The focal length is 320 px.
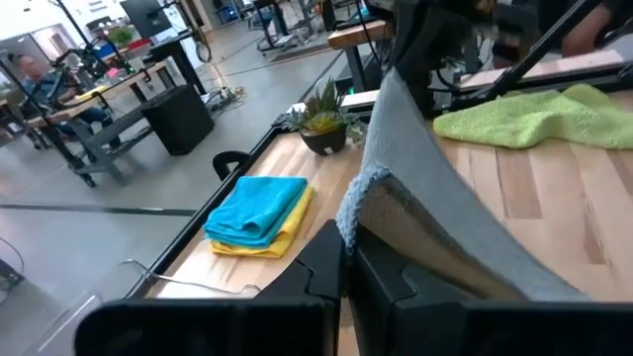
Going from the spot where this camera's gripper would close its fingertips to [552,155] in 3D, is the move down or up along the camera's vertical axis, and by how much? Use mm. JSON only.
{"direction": "up", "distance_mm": 56}

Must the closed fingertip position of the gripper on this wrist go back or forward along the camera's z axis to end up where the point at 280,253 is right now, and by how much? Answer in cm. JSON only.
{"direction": "forward", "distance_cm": 36.9}

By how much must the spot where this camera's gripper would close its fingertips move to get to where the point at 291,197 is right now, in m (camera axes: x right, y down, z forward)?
(-0.057, 0.009, 0.438)

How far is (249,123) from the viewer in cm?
367.5

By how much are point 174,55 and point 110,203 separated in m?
2.075

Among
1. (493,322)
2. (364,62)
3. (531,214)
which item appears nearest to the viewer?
(493,322)

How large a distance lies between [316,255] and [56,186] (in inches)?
198.01

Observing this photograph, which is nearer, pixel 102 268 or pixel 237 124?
pixel 102 268

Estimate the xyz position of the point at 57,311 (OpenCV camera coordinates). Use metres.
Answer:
(-1.628, 0.820, 1.979)

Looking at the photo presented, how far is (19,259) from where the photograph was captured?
2.685 m

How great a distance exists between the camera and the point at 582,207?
38.4cm

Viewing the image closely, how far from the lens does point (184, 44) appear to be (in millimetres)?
4349

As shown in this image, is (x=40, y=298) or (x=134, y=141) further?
(x=134, y=141)

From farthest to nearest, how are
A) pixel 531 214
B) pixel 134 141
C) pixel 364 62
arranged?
1. pixel 134 141
2. pixel 364 62
3. pixel 531 214

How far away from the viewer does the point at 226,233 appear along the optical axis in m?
0.524

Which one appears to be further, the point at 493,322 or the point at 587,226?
the point at 587,226

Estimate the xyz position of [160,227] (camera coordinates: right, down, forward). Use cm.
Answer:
(-120.5, 36.0, 243.4)

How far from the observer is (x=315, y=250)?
0.079m

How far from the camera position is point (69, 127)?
10.208 ft

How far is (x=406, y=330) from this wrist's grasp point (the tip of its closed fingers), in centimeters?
5.8

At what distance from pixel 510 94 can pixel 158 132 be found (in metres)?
3.573

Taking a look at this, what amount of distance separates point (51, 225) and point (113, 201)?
0.612m

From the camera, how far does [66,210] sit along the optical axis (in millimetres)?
3269

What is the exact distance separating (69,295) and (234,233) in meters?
2.270

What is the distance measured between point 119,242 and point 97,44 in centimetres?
235.9

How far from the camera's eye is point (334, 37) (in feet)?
5.666

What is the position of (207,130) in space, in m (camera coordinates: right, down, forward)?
(-1.312, -0.598, 3.769)
